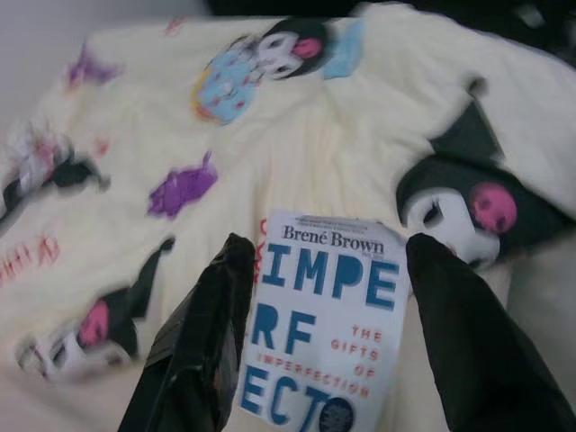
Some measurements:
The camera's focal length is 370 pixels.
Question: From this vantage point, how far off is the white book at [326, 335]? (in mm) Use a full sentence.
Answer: Measured from the camera, the white book at [326, 335] is 321 mm away.

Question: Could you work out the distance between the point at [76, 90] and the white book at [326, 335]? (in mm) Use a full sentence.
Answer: The 3D distance between the point at [76, 90] and the white book at [326, 335] comes to 643 mm.

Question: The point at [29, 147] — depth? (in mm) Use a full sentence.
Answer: From the viewpoint of this photo, the point at [29, 147] is 603 mm away.

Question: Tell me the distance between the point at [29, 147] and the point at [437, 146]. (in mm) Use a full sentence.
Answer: The vector from the point at [29, 147] to the point at [437, 146] has a length of 624 mm.

